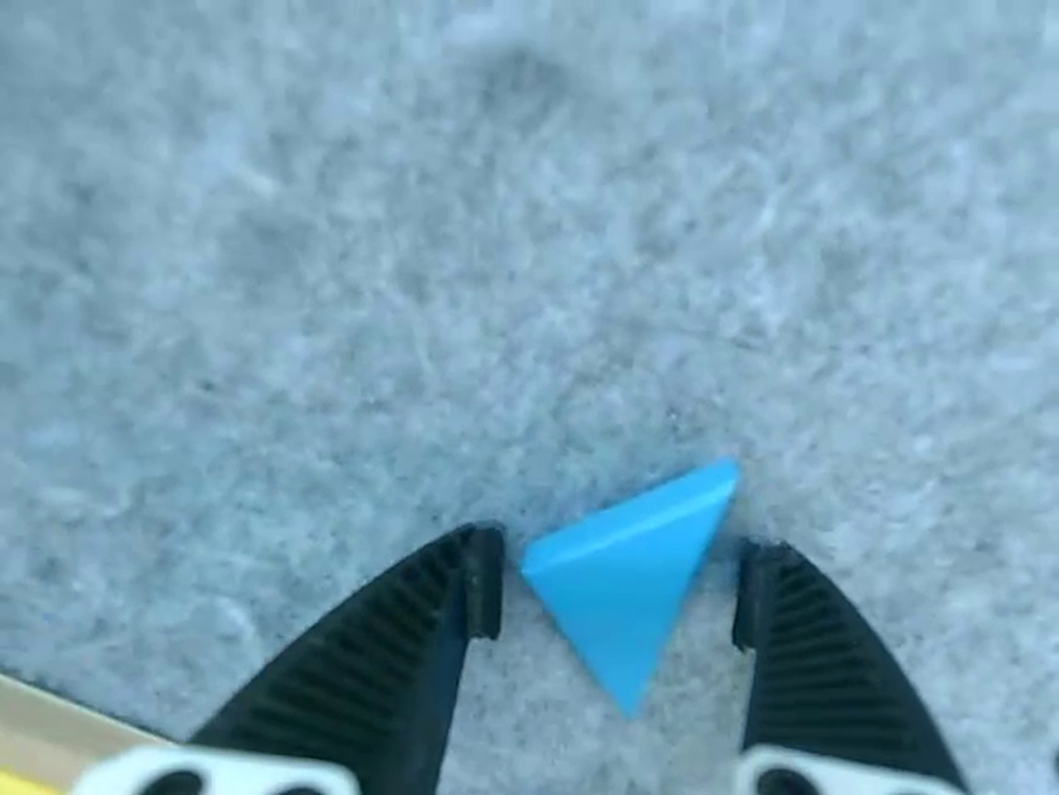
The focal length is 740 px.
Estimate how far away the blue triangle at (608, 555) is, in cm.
10.9
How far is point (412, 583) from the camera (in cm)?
10.3
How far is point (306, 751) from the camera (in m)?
0.079
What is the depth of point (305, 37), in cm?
8.7
